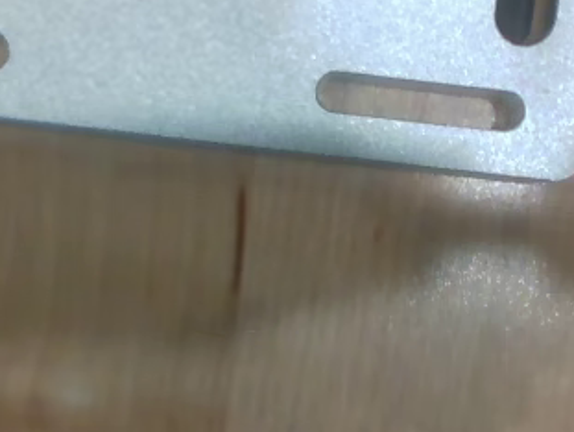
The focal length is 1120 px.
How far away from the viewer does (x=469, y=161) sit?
17.7 centimetres

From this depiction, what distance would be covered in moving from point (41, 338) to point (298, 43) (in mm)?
61

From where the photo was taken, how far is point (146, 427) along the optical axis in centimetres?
17.8

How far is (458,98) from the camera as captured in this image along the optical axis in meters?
0.180

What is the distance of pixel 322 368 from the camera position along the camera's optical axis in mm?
180

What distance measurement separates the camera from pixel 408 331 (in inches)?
7.12

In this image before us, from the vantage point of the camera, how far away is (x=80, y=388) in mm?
177

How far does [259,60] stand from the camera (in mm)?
174

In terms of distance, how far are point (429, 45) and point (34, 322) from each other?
0.075 m

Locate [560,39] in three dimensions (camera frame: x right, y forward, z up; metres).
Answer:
(0.042, 0.177, 0.027)

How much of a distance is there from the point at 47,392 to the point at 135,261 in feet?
0.083

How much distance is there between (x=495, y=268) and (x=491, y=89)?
0.028 m

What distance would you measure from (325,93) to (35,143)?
1.80 inches

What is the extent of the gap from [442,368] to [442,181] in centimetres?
3.0

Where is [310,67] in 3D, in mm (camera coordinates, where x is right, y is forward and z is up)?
(4, 174, 23)

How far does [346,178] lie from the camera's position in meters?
0.179

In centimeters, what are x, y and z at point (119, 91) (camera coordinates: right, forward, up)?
(-2.6, 17.2, 1.9)

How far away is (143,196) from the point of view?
0.177 meters
